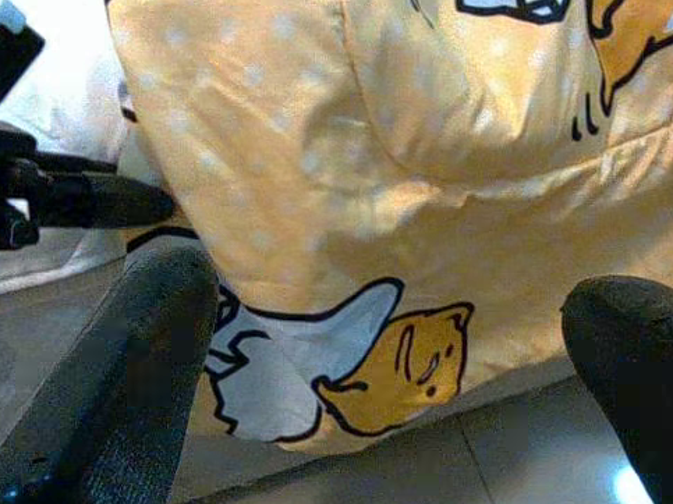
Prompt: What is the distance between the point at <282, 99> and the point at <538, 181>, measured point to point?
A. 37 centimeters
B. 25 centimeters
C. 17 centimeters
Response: C.

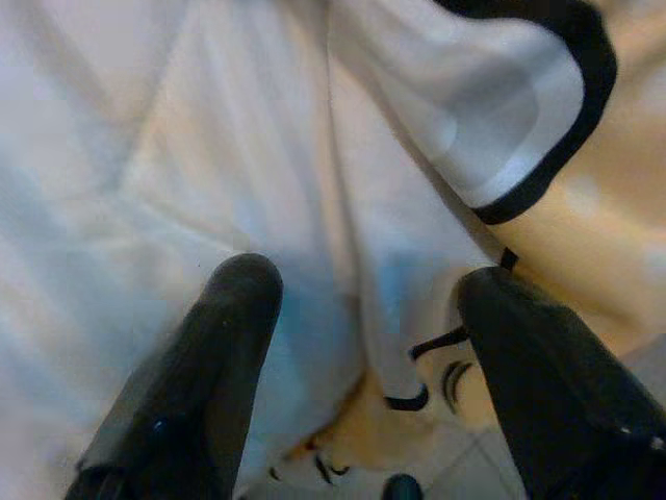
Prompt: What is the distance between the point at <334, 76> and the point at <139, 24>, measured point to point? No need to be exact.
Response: 4 centimeters

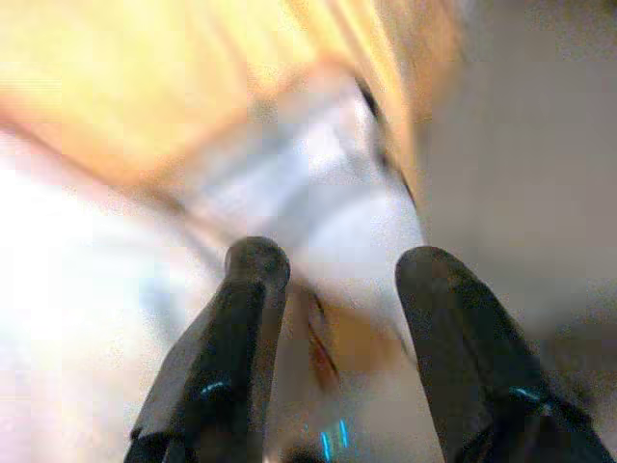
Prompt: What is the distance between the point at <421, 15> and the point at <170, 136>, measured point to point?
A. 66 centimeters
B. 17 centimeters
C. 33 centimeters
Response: B.

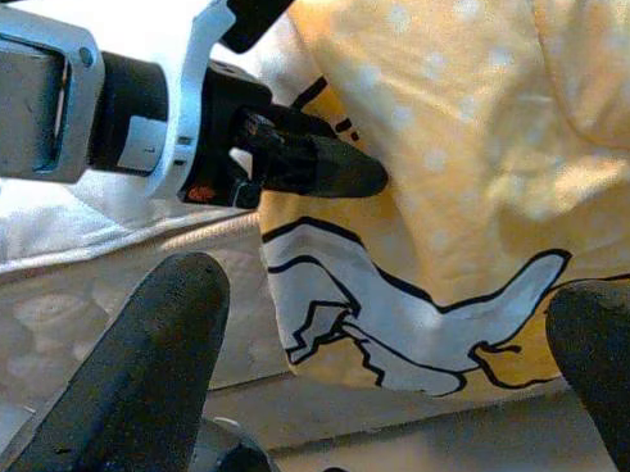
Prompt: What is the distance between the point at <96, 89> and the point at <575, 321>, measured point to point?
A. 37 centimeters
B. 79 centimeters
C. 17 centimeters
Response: C.

